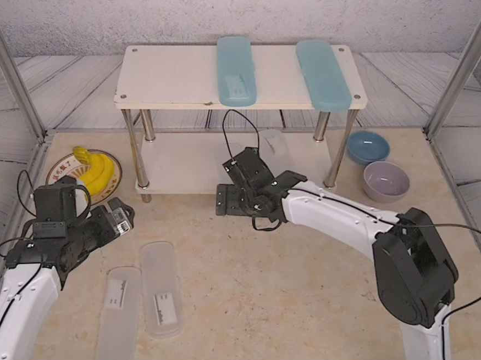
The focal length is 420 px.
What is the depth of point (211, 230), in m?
1.022
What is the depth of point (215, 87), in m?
0.824
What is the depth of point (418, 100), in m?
1.199
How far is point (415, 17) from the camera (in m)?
1.004
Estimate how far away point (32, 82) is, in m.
1.144
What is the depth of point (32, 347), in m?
0.496
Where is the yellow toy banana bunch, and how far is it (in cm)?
(97, 173), 106.5 cm
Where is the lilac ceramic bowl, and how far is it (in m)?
(383, 181), 1.077 m
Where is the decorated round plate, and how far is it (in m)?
(67, 166), 1.145 m
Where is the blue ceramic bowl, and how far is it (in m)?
(365, 147), 1.169 m
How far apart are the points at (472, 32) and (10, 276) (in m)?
1.132
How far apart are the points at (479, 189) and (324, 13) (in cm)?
60.3
